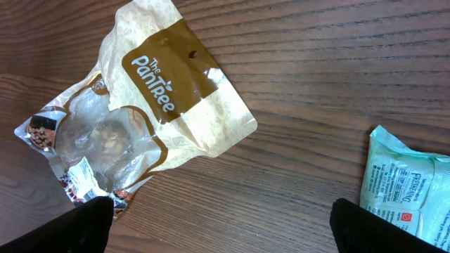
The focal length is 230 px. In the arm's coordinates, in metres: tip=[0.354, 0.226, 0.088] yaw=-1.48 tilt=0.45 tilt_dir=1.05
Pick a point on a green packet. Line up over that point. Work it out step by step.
Green packet: pixel (405, 189)
Spot straight below the gripper: (267, 150)
Error right in the picture ≈ 0.085 m
Error up in the picture ≈ -0.007 m
Picture right, in the arm's axes = (cos(yaw), sin(yaw)) = (cos(-1.48), sin(-1.48)) = (0.091, -0.996)
Picture up, in the arm's axes = (-sin(yaw), cos(yaw)) = (0.996, 0.091)
Move = error right × picture right + error up × picture up = 0.085 × (0.091, -0.996) + (-0.007) × (0.996, 0.091) = (0.001, -0.085) m
Goal = tip + move = (0.354, 0.226) + (0.001, -0.085) = (0.355, 0.141) m
Length of the move = √(0.001² + (-0.085)²) = 0.085 m
Lined up before moving (within 0.02 m)? 0.085 ≥ 0.02, so no
